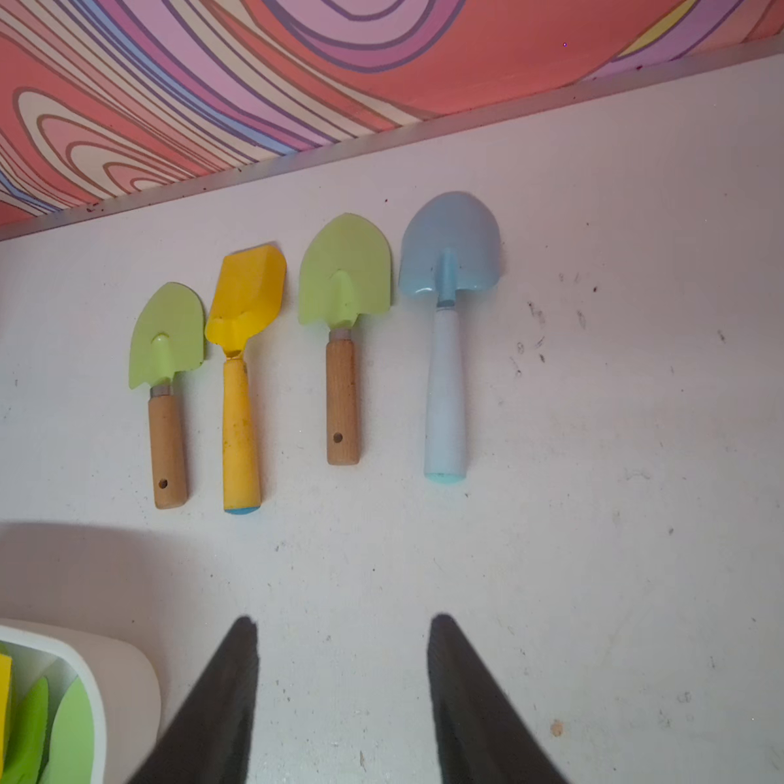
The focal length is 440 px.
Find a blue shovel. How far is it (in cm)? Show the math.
Location: (450, 246)
Opposite edges: (430, 478), (457, 192)
Size in the image = sqrt((457 - 430)^2 + (478 - 192)^2) = 287 px
Real size: about 19.9 cm
Distance from the camera = focal length * real size / size in the image = 440 * 19.9 / 287 = 30.5 cm
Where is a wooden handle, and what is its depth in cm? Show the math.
Location: (163, 406)
Opposite edges: (162, 395), (172, 507)
Size in the image = sqrt((172 - 162)^2 + (507 - 395)^2) = 112 px
Real size: about 8.0 cm
Distance from the camera = focal length * real size / size in the image = 440 * 8.0 / 112 = 31.4 cm
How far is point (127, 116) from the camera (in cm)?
39.5
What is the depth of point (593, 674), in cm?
23.4
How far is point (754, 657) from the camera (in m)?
0.217
